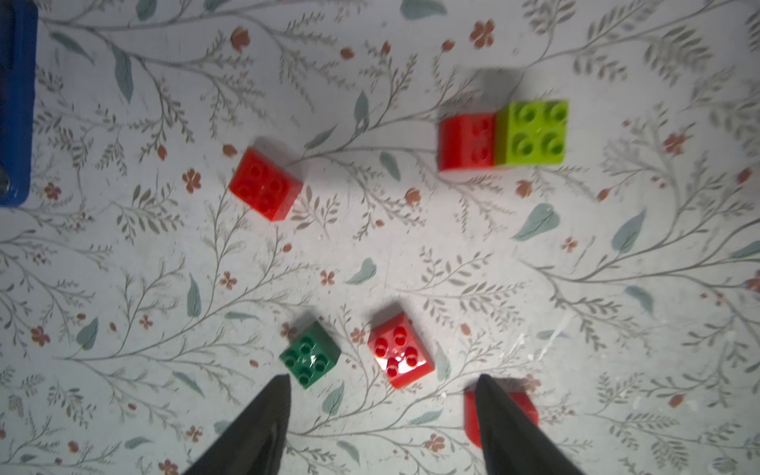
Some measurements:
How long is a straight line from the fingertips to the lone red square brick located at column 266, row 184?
5.8 inches
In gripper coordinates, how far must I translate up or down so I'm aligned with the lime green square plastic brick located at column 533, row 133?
Up 2.7 inches
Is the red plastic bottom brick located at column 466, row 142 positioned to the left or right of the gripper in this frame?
Right
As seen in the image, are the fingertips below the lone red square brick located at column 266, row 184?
Yes
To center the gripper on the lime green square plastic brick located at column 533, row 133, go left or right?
Right
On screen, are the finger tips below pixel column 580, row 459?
No
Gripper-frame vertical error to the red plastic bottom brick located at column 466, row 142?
Up 2.4 inches
